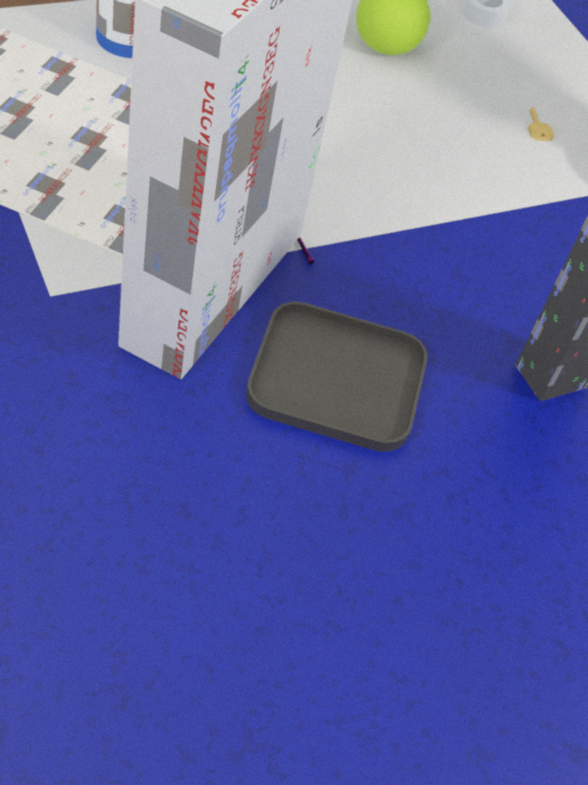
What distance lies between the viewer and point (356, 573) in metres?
0.769

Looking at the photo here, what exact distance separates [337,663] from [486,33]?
76.3 centimetres

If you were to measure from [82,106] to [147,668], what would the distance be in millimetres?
554

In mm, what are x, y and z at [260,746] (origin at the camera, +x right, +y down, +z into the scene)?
(-20, 216, 684)

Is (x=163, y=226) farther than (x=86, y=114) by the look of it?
No

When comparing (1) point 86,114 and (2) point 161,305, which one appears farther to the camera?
(1) point 86,114

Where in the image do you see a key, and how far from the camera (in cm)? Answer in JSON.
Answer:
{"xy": [540, 128], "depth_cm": 111.1}

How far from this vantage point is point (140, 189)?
28.71 inches

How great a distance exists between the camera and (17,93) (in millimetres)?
1026

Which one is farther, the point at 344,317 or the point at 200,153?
the point at 344,317

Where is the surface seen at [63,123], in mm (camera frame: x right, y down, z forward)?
(-209, -242, 1010)

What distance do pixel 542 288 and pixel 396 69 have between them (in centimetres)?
31.2

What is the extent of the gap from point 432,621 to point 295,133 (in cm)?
36.1

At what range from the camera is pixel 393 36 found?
1.110 meters

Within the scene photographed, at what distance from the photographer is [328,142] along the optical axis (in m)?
1.052

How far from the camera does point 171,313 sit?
0.801 m

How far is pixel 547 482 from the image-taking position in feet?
2.767

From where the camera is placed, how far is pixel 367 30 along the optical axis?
1.119m

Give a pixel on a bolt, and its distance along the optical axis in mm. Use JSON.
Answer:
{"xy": [305, 251], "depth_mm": 950}
